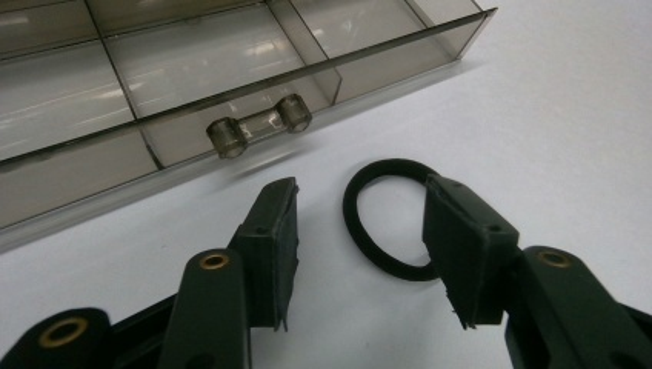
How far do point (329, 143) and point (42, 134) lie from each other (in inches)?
4.14

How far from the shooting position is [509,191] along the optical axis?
0.464 feet

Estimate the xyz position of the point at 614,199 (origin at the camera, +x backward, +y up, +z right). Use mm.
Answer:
(-149, -6, 130)

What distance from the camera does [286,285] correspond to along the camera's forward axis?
0.264 feet

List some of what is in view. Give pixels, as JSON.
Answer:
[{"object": "ring", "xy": [388, 216]}]

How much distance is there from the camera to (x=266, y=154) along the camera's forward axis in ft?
0.427

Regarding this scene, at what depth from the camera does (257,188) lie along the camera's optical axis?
0.124m

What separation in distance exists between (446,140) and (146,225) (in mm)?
124

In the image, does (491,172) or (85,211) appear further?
(491,172)

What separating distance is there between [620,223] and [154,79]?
8.16 inches

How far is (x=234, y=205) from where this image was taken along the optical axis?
4.71 inches

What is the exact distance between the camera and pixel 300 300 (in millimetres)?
109

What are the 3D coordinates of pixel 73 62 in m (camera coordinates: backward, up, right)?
(-0.133, 0.049, -0.102)

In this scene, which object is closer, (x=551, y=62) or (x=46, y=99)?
(x=46, y=99)

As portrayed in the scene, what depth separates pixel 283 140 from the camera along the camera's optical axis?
13.4cm

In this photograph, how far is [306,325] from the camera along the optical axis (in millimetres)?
107

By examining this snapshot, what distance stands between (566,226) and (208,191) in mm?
145

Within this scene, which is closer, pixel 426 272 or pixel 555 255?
pixel 555 255
